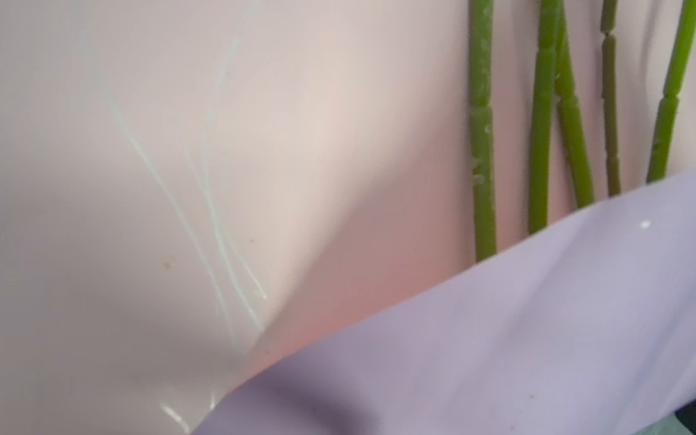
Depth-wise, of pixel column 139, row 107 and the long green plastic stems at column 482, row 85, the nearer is pixel column 139, row 107.
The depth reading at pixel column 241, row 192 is 8.6 cm.
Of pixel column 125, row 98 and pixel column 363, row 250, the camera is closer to pixel column 125, row 98.
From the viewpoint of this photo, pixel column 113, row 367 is 7.5 cm away.
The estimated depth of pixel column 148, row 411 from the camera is 7.8 cm.
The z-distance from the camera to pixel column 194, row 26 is 8.1 cm.
